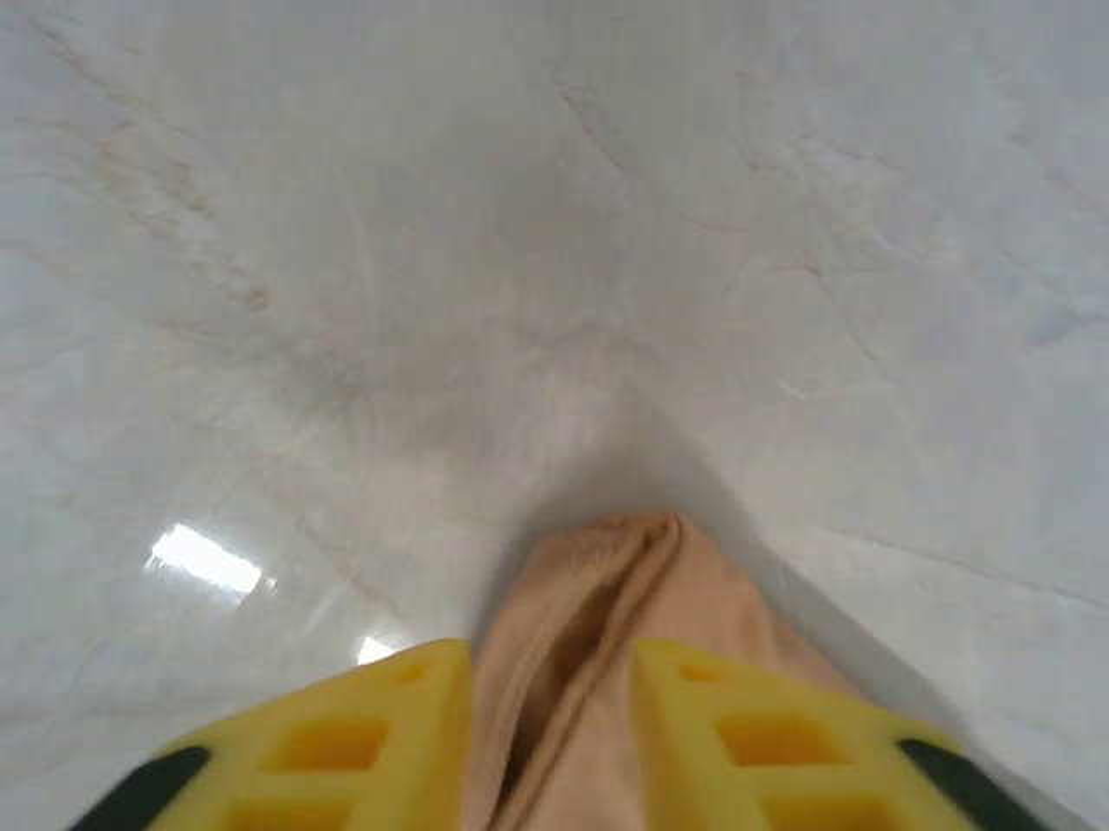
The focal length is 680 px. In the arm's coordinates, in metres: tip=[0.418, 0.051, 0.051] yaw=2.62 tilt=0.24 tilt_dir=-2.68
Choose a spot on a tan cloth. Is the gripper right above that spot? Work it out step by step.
Tan cloth: at (614, 580)
Spot straight below the gripper: (526, 573)
Gap right in the image ≈ 0.015 m
Gap up in the image ≈ -0.003 m
Image right, in the arm's axes = (cos(yaw), sin(yaw)) = (cos(2.62), sin(2.62)) = (-0.867, 0.498)
Image up, in the arm's axes = (-sin(yaw), cos(yaw)) = (-0.498, -0.867)
Move = gap right × image right + gap up × image up = 0.015 × (-0.867, 0.498) + (-0.003) × (-0.498, -0.867) = (-0.012, 0.010) m
Goal = tip + move = (0.418, 0.051) + (-0.012, 0.010) = (0.406, 0.061) m
Length of the move = √((-0.012)² + 0.010²) = 0.016 m
Lined up (within 0.02 m)? 0.016 < 0.02, so yes
